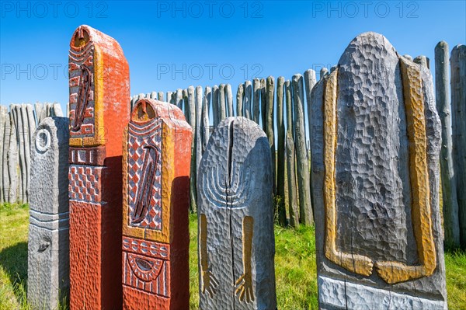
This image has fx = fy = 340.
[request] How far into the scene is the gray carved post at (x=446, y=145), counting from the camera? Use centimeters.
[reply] 374.5 cm
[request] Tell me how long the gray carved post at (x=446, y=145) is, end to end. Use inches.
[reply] 88.6 in
